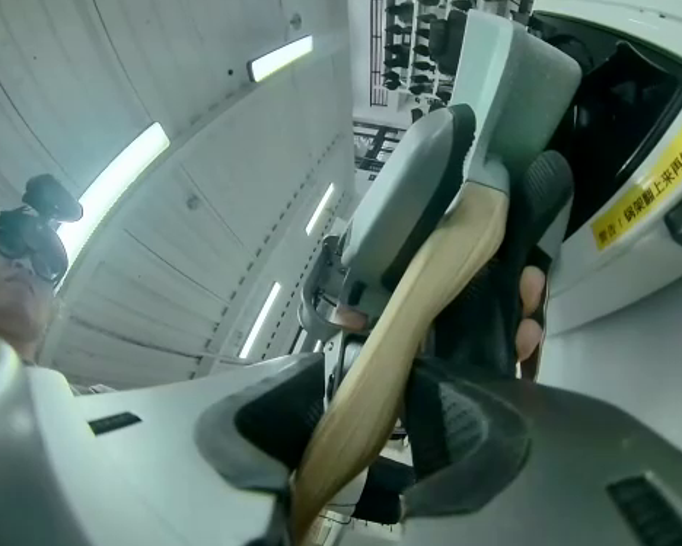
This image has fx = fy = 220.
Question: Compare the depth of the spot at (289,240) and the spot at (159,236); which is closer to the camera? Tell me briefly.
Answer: The spot at (159,236).

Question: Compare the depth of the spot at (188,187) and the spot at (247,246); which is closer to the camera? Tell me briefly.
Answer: The spot at (188,187).

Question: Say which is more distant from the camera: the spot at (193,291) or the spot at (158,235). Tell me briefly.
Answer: The spot at (193,291) is more distant.

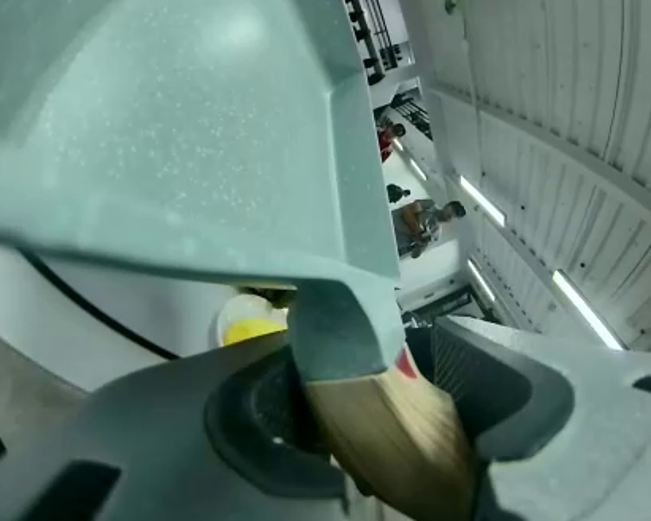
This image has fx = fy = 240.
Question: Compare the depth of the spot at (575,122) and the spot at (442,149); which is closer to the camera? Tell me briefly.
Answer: The spot at (575,122).

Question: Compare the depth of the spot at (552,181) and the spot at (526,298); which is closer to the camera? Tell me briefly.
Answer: The spot at (552,181).

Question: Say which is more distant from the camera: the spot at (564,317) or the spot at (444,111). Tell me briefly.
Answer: The spot at (444,111) is more distant.

